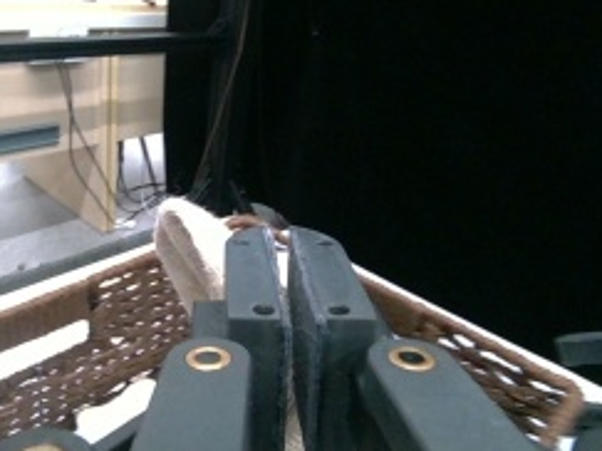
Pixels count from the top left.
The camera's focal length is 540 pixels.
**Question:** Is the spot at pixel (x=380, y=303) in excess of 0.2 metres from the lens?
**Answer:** yes

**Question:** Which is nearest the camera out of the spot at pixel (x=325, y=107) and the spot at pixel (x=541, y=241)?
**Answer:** spot at pixel (x=541, y=241)

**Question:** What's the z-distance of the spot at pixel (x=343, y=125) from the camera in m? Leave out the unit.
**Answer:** 1.54

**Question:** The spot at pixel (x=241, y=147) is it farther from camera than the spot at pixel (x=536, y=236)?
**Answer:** yes

